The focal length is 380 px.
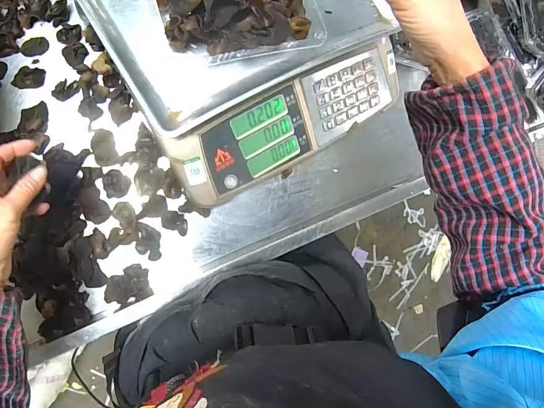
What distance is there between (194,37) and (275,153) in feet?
0.612

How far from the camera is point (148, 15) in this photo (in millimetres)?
355

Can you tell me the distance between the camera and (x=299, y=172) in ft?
1.757

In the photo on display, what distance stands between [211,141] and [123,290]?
218 millimetres

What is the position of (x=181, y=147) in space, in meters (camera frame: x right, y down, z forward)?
(-0.098, -0.064, 0.413)

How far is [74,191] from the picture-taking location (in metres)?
0.431

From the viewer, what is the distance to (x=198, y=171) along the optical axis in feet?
1.415

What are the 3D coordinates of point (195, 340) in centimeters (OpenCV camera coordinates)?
(-7.2, 12.9, 33.9)

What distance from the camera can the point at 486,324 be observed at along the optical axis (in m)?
0.225

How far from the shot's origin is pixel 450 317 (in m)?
0.295

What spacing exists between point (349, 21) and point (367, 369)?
0.391 meters

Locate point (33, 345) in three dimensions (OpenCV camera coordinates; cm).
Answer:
(-32.6, 18.2, 41.9)

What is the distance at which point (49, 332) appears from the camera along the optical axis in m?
0.434

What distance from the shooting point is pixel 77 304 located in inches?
17.28

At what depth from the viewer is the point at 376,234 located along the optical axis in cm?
147.2

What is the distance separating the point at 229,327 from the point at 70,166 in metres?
0.282

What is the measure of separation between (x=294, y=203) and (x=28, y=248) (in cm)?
36.0
